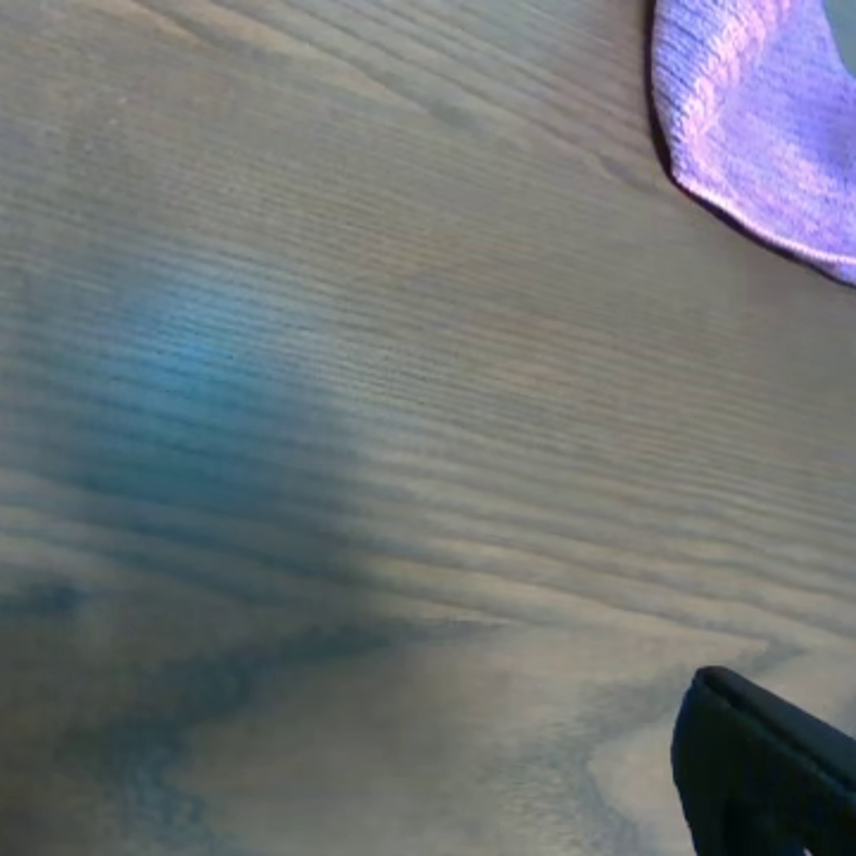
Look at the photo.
how much do i slide the jaws over and up or down so they're lined up on the cloth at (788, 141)
Use a full sentence. Answer: Relative to where the gripper currently aims, the cloth lies 21.9 cm to the right and 3.6 cm up.
what depth is the cloth at
Use a full sentence. Answer: The camera sees the cloth at a depth of 35.4 cm.
